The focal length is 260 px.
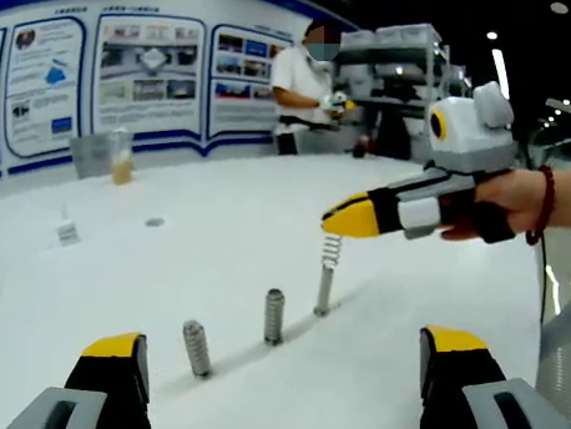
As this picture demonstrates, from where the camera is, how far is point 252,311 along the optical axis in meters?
0.263

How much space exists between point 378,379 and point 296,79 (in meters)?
1.550

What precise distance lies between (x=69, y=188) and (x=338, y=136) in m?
1.597

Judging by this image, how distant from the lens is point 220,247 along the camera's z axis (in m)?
0.391

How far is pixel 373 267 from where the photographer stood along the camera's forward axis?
358 mm

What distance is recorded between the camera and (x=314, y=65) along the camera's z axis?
4.713 feet

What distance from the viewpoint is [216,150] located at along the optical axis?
2.351 meters

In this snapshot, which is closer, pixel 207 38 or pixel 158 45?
pixel 158 45

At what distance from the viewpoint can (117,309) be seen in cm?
23.2

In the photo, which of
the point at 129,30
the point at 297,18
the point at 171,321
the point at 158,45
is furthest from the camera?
the point at 297,18

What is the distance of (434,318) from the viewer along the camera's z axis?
0.250m

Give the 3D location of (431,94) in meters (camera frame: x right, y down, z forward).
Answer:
(1.210, -0.979, 1.767)

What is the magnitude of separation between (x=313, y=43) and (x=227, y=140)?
4.329 feet

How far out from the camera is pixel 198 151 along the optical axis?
2.241 m

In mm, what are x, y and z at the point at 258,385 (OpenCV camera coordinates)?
(-20, 135, 175)

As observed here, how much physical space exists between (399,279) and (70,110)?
2.200 meters

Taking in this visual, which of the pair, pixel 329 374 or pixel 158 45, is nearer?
pixel 329 374

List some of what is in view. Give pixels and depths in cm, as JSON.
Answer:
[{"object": "pins", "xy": [273, 316], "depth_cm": 21.1}]
